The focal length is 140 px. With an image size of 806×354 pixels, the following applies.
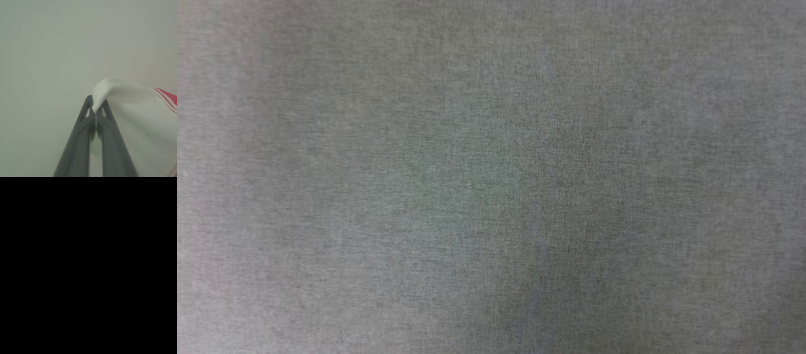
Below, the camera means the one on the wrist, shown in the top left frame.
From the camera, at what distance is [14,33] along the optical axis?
0.799 feet

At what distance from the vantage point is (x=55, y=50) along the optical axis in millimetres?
252

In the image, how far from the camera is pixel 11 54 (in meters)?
0.246

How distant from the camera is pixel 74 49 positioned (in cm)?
25.4

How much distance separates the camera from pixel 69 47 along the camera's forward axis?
25.3 cm

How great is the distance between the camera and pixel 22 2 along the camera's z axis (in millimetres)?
237

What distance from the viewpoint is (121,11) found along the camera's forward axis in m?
0.251

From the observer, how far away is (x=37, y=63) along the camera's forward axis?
25.3 cm

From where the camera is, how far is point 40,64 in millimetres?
253
